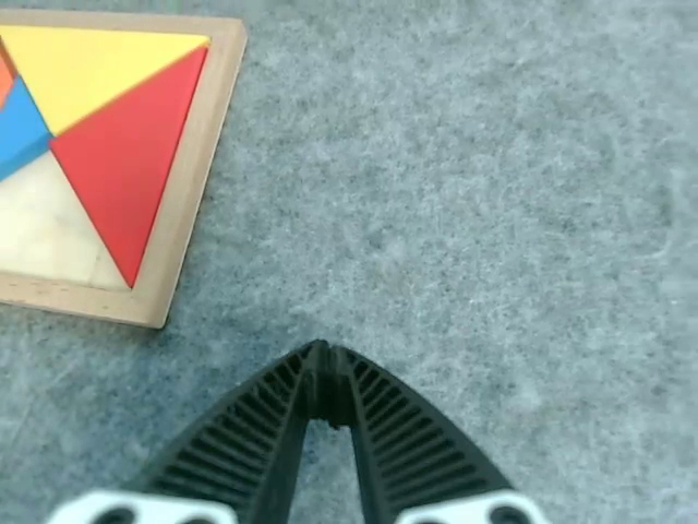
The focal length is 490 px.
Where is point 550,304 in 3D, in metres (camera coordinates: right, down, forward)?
(0.058, 0.013, 0.152)

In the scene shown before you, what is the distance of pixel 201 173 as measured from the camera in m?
0.18

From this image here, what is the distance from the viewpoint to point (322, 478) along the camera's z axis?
143 mm

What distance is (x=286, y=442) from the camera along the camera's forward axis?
0.10 m

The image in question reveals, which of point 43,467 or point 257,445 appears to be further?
point 43,467

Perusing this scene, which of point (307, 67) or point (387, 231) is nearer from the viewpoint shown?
point (387, 231)

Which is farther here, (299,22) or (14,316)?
(299,22)

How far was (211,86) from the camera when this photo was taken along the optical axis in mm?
182

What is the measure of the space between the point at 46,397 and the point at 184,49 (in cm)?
13.3

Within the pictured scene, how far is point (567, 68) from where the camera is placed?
0.18 m

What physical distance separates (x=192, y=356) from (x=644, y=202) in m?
0.15

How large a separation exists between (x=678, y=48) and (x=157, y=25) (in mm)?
195

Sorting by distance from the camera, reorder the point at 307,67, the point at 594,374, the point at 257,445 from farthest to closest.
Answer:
the point at 307,67 > the point at 594,374 > the point at 257,445

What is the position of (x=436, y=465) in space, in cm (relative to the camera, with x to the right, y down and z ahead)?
(1.3, 3.6, 8.7)

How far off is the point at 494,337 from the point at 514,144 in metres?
0.07

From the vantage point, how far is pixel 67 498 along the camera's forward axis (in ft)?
0.49

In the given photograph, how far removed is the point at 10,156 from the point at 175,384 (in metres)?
0.11

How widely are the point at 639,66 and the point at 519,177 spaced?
0.06m

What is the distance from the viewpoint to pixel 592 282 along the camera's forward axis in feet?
0.50

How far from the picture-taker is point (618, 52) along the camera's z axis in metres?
0.18

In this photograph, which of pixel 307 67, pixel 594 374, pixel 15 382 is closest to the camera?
pixel 594 374

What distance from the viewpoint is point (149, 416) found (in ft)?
0.51

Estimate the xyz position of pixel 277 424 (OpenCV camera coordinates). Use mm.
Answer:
(-17, 32, 99)
